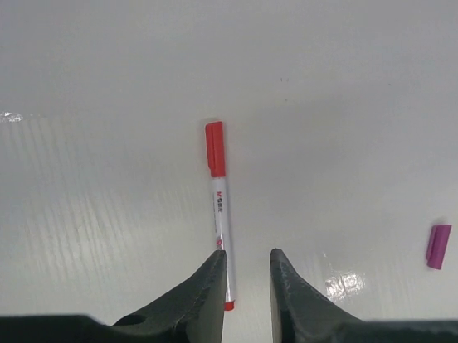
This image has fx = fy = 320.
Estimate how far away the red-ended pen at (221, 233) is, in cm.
23.8
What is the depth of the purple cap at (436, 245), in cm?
28.4
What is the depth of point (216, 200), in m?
0.241
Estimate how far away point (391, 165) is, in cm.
27.9
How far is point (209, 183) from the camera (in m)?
0.243
